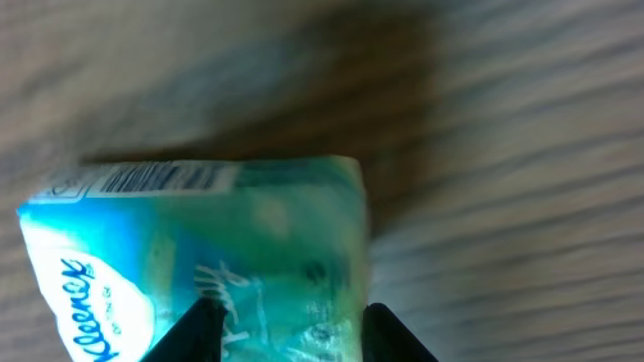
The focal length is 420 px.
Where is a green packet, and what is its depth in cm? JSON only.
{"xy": [154, 235], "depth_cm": 8.6}
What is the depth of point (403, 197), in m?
0.105
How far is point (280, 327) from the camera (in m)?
0.090
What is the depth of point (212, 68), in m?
0.099
